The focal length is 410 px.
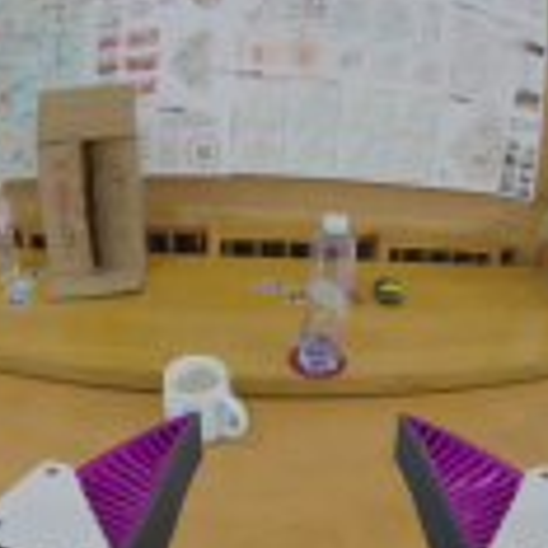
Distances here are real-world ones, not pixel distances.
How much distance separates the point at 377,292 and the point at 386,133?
388 millimetres

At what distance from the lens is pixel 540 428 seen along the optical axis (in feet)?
1.756

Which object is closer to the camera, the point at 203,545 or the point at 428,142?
the point at 203,545

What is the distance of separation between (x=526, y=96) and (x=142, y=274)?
1.069 m

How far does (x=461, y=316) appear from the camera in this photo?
30.51 inches

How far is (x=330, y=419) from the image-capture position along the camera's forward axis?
0.581 meters

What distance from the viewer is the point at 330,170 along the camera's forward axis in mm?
952

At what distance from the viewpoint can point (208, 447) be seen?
1.707ft

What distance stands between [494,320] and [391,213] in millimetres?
395

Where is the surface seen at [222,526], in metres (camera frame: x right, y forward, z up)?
(-0.064, 0.407, -0.293)

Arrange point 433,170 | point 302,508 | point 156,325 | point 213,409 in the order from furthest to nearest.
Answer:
point 433,170 > point 156,325 > point 213,409 > point 302,508

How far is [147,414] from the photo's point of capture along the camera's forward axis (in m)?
0.564

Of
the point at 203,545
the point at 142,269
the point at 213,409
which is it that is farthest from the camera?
the point at 142,269

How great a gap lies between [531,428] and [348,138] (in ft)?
2.409

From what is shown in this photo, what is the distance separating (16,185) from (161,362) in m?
0.755

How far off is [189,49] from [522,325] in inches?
37.44

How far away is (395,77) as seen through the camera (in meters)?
0.858

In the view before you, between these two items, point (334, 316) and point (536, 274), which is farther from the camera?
point (536, 274)

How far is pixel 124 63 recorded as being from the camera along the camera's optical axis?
827mm

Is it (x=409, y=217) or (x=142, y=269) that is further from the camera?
(x=409, y=217)

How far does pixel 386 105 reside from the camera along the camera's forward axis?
0.886 m

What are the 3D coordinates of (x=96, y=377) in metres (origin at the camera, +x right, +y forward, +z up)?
(-0.283, 0.592, -0.163)

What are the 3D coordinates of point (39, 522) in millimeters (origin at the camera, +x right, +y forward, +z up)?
(-57, 71, -59)
